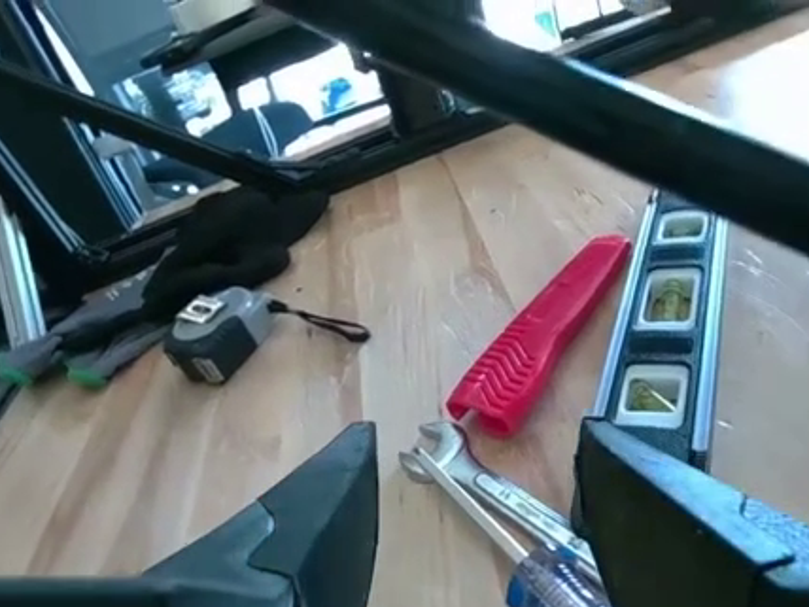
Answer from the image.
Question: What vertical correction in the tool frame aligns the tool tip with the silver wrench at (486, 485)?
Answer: 3.0 inches down

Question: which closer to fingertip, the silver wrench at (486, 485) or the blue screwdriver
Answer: blue screwdriver

